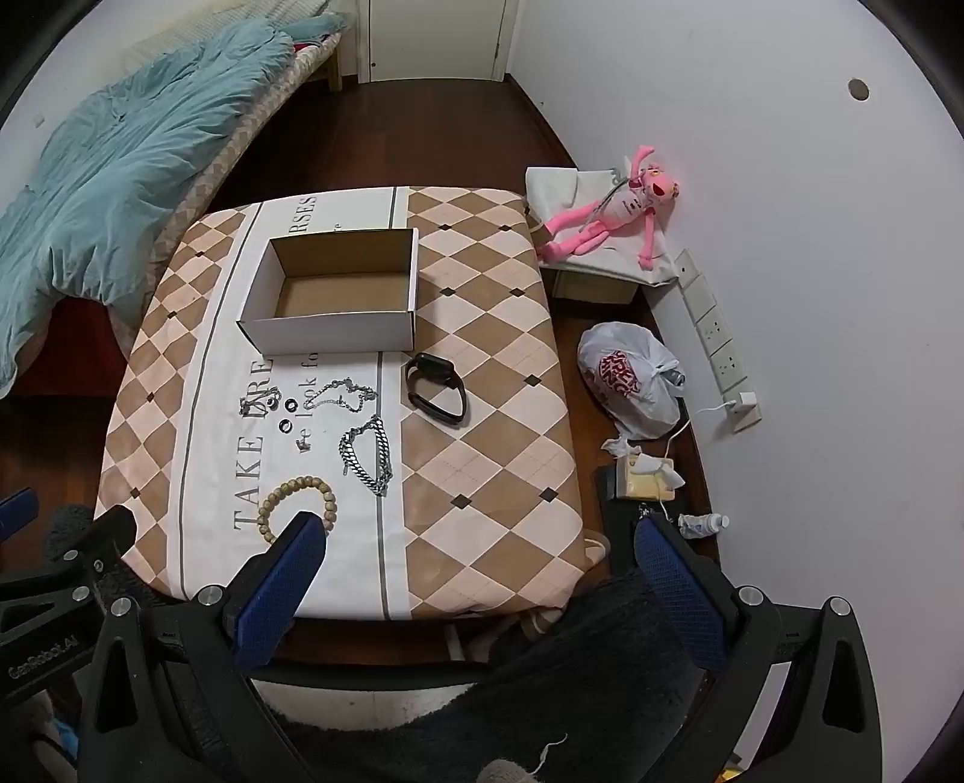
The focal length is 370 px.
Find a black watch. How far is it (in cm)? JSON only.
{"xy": [440, 371], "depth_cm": 36.0}
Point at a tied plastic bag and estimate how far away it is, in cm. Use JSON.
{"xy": [627, 368], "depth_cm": 72.1}
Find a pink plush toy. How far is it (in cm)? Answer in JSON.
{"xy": [651, 188], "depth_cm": 68.9}
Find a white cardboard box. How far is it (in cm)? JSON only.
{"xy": [329, 289], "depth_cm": 40.5}
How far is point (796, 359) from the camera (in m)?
0.478
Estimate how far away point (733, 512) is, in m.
0.662
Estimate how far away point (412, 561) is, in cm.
31.1
